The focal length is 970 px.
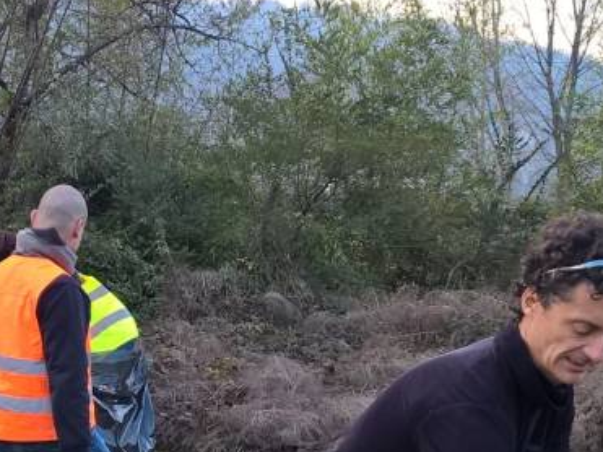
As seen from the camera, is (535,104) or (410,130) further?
(535,104)

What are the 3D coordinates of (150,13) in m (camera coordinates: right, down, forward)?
(-1.92, -2.66, 12.33)

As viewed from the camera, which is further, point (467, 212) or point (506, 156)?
point (506, 156)

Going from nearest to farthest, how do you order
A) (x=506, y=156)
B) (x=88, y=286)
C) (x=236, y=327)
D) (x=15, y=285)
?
(x=15, y=285) < (x=88, y=286) < (x=236, y=327) < (x=506, y=156)

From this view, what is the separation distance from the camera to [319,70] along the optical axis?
11939mm

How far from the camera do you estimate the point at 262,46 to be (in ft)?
40.1

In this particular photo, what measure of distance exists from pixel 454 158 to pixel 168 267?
4304 mm

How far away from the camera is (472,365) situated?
1860 mm

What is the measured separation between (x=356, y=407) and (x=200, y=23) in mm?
7602

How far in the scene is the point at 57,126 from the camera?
11.5m

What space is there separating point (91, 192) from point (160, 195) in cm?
82

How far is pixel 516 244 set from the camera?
1248 cm

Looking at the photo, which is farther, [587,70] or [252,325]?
[587,70]

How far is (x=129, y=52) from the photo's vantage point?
12472 mm

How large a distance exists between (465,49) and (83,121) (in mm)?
5630

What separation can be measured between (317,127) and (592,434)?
285 inches

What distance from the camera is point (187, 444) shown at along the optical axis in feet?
17.7

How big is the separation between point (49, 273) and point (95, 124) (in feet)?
28.2

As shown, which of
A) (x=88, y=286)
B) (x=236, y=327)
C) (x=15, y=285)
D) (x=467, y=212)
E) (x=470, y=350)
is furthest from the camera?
(x=467, y=212)

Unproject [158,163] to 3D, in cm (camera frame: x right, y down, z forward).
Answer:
(-174, -75, 1169)

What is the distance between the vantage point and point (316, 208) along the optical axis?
11956 millimetres

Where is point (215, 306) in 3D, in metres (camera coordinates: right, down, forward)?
(-0.88, 0.82, 9.75)

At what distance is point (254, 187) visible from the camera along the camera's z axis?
11.8 meters
